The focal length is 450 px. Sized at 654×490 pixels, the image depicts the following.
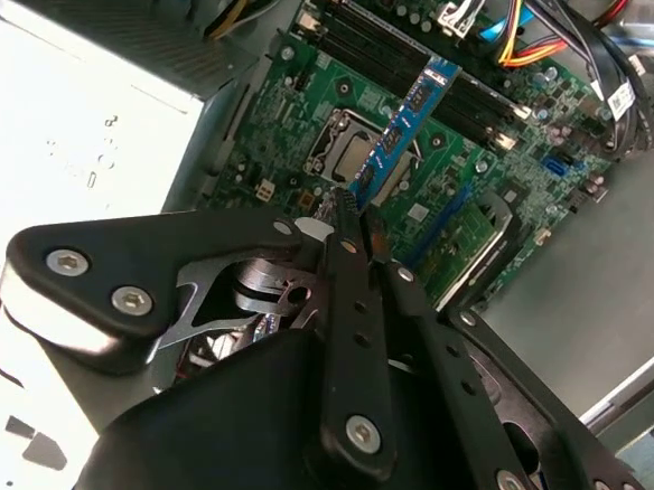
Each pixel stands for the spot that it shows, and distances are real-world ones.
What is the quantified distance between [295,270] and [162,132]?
0.089 m

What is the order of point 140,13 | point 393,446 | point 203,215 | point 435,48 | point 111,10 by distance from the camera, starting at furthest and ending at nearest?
point 435,48 → point 140,13 → point 111,10 → point 203,215 → point 393,446

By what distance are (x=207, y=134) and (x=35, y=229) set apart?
154mm

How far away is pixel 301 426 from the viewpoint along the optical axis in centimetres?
7.0

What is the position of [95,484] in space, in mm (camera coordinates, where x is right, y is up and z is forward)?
(-28, -29, 52)

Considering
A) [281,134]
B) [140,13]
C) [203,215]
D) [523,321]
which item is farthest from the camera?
[523,321]

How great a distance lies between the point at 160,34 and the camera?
0.221 meters

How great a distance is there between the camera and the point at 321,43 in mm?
279

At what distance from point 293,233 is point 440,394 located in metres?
0.060

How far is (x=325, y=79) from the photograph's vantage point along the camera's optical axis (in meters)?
0.296

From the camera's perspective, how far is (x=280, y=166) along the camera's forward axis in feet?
1.064

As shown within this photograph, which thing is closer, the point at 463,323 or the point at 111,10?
the point at 463,323

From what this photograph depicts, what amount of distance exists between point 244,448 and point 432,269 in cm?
26.8

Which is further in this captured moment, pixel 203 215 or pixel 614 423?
pixel 614 423

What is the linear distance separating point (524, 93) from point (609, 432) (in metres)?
0.211

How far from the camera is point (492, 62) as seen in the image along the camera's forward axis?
28.2 cm

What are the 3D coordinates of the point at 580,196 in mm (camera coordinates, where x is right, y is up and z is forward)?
(184, 35, 324)

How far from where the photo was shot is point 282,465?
63 millimetres

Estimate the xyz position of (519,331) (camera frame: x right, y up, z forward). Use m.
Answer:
(0.147, -0.066, 0.340)

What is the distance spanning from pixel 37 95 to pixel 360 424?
171mm

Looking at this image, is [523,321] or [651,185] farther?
[523,321]

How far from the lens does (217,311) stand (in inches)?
4.39

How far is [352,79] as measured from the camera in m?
0.296
